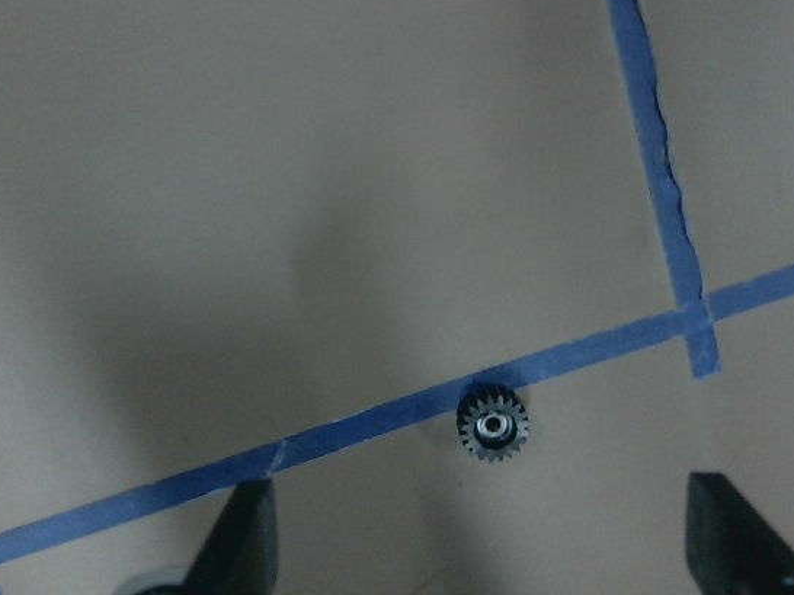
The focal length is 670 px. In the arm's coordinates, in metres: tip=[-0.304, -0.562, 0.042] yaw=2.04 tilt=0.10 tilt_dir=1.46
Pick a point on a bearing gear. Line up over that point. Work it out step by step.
Bearing gear: at (493, 421)
Spot straight below the gripper: (449, 401)
Offset right in the picture ~ 0.013 m
Offset up in the picture ~ -0.005 m
Picture right, in the arm's axes = (cos(yaw), sin(yaw)) = (cos(2.04), sin(2.04)) = (-0.452, 0.892)
Picture up, in the arm's axes = (-sin(yaw), cos(yaw)) = (-0.892, -0.452)
Move = offset right * picture right + offset up * picture up = 0.013 * (-0.452, 0.892) + (-0.005) * (-0.892, -0.452) = (-0.001, 0.014) m
New position = tip + move = (-0.304, -0.562) + (-0.001, 0.014) = (-0.305, -0.548) m
Length of the move = sqrt((-0.001)**2 + 0.014**2) = 0.014 m
Lined up before the move (within 0.02 m)? 0.014 < 0.02, so yes
